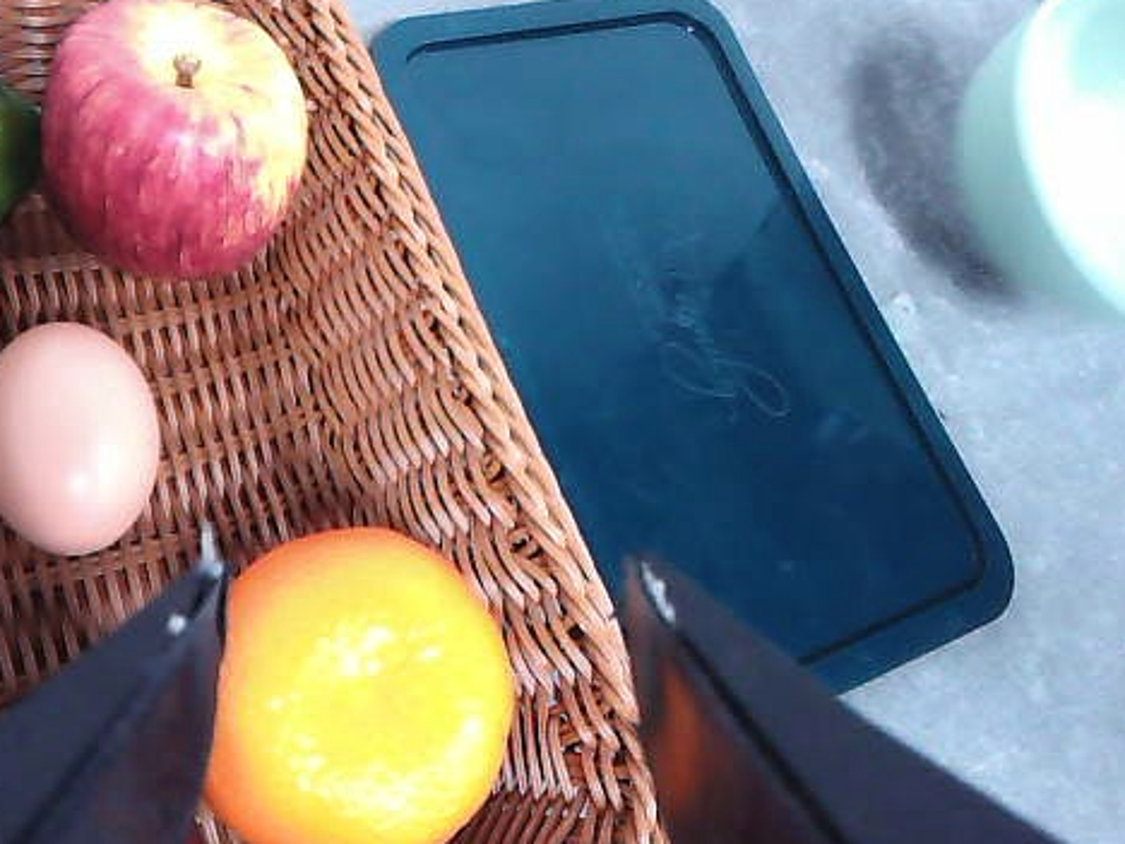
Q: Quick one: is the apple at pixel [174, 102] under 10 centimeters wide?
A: yes
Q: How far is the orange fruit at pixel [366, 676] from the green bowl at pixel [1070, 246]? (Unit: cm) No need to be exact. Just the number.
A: 32
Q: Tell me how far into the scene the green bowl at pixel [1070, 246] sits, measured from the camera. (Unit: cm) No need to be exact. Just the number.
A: 41
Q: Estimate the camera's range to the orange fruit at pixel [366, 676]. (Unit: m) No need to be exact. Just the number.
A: 0.24
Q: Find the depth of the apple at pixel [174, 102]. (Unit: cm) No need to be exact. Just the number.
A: 28
